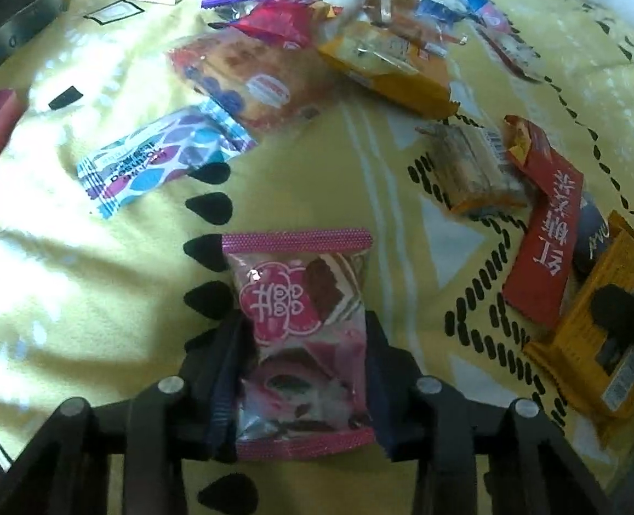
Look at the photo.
please estimate depth for the orange packet near [574, 347]
(Unit: mm)
=> about 119 mm
At what distance from the camera does the pink snack packet near [300, 308] appear (mm)?
=> about 105 mm
Distance from the yellow patterned blanket near [80, 308] to the pink snack packet near [300, 308] (mm)?
=> about 77 mm
